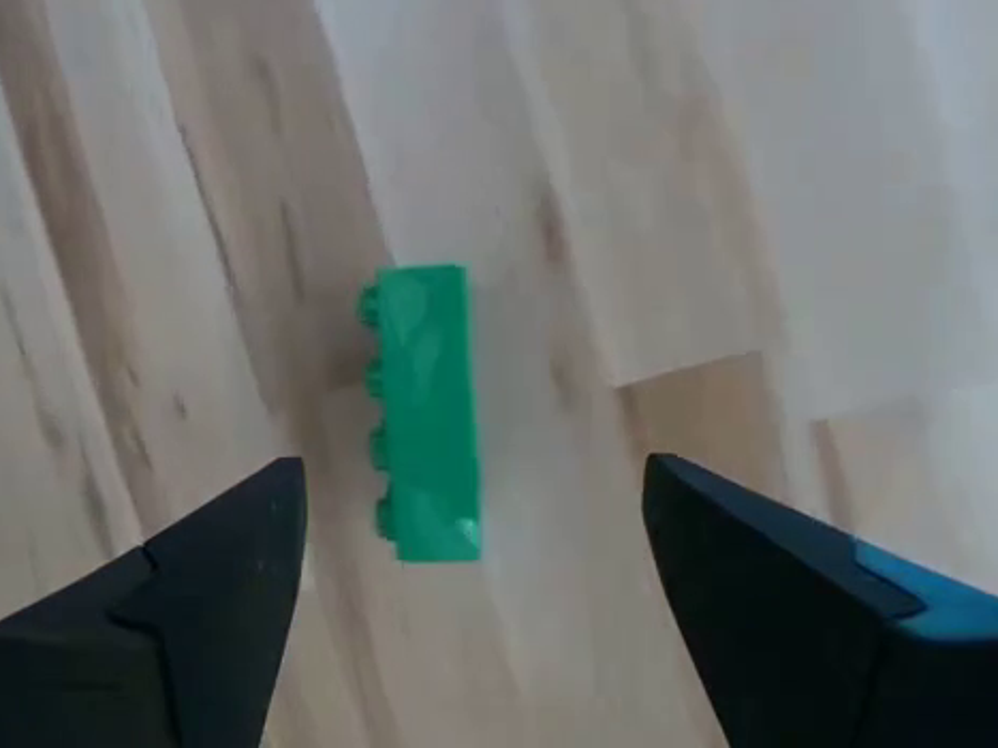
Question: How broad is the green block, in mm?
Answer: 19 millimetres

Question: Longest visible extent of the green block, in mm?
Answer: 63 millimetres

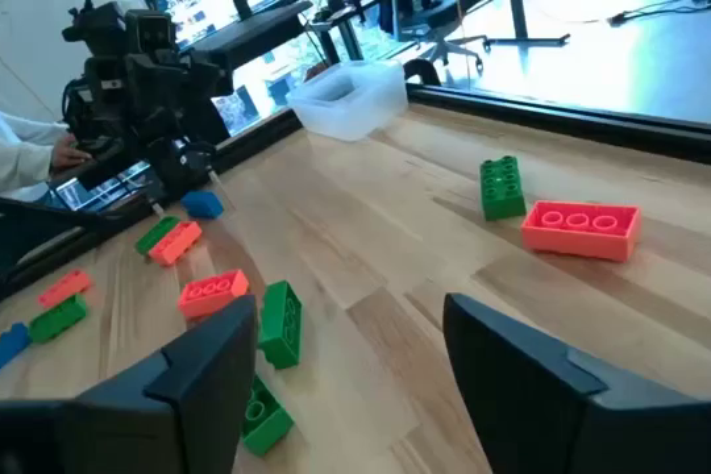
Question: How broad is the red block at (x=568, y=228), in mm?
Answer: 37 millimetres

